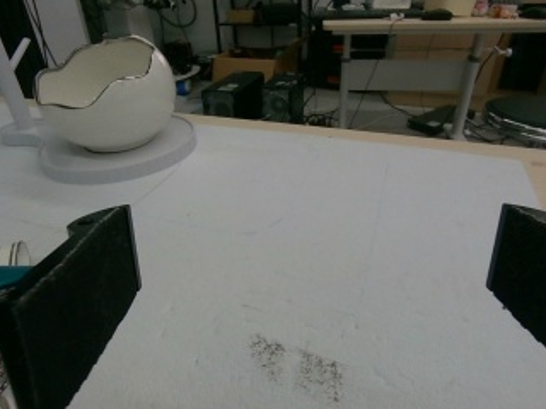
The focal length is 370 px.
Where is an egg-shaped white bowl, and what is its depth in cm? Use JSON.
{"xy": [106, 94], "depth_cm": 32.7}
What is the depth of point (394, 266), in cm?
24.4
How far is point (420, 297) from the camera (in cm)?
22.1
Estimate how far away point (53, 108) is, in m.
0.336
